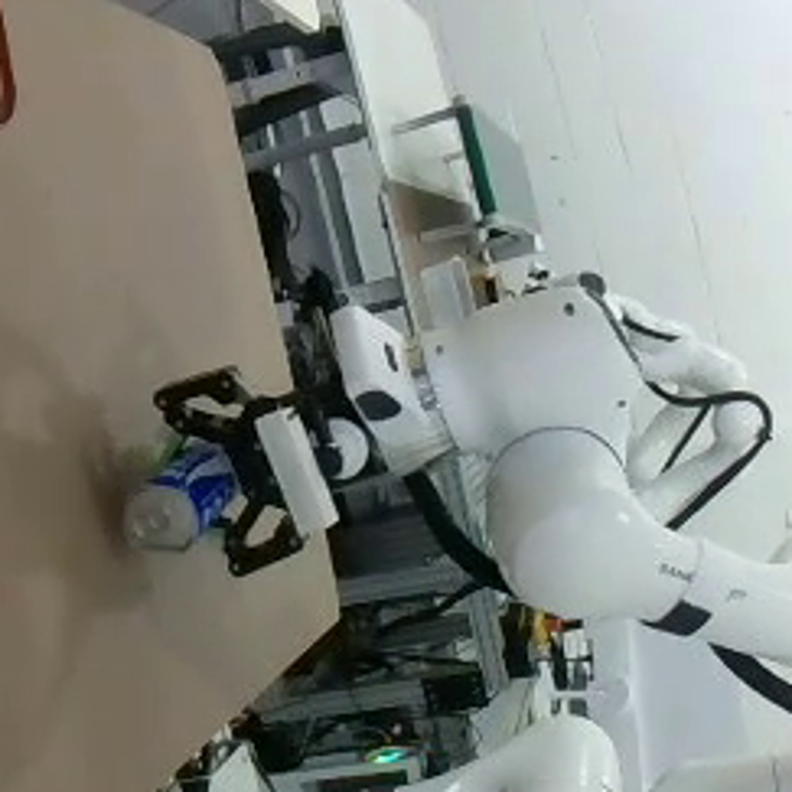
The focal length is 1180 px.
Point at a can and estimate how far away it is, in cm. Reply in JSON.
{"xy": [193, 493], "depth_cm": 79.2}
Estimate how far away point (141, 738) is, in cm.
78.2
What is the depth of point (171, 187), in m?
0.972
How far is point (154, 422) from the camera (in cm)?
87.3
